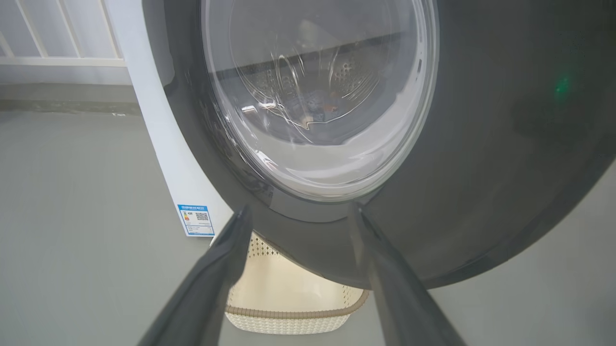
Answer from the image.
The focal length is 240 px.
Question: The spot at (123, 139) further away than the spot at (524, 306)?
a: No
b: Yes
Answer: b

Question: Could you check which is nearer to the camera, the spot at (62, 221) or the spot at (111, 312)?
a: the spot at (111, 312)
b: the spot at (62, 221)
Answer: a

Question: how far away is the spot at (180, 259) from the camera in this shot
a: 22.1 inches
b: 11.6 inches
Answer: a

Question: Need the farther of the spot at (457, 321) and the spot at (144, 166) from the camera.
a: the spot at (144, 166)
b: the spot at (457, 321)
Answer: a

